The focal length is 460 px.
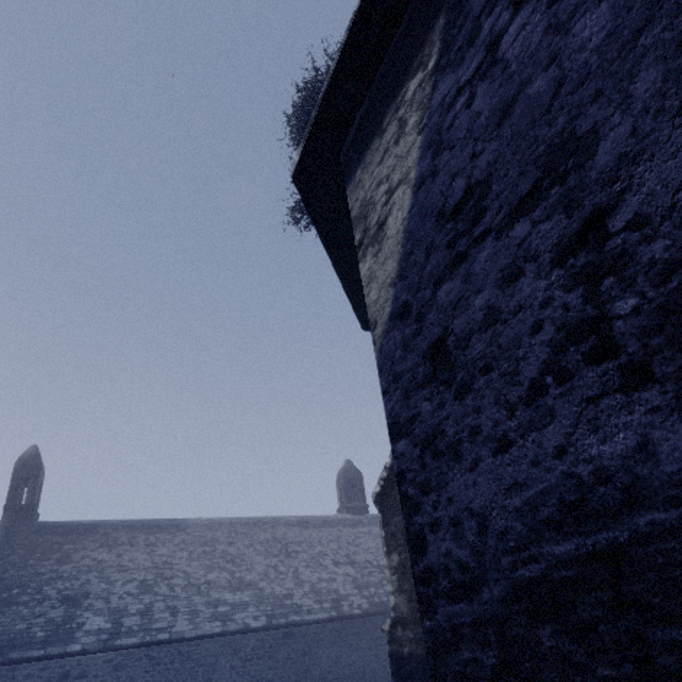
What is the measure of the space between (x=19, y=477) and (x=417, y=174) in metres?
27.4

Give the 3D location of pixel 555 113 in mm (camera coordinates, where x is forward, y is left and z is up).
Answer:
(2732, -1235, 1288)

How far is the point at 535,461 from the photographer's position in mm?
2438

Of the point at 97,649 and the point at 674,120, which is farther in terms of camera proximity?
the point at 97,649

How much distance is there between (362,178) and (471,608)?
4.21 metres

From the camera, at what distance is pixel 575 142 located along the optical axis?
2.56m

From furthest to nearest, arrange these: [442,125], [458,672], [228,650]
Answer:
1. [228,650]
2. [442,125]
3. [458,672]

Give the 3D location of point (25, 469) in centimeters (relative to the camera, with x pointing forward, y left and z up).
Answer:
(2403, 1624, -675)

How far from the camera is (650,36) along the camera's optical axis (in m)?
2.25

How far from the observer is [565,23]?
2776 millimetres

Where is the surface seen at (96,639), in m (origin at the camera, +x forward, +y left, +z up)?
(16.98, 9.24, -11.35)

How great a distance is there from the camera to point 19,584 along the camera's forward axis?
62.6 ft

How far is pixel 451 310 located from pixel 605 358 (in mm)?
1302

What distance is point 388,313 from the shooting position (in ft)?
13.7

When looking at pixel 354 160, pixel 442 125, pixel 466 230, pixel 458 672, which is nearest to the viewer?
pixel 458 672

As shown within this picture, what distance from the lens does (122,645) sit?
1690cm

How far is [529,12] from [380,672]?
24.1m

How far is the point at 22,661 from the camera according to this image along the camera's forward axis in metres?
15.6

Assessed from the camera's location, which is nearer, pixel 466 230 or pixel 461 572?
pixel 461 572

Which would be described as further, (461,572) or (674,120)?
(461,572)

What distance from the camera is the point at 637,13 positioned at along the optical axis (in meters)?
2.34

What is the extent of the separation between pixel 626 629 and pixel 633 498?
1.82 ft

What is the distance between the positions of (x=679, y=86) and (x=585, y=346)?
3.90 feet
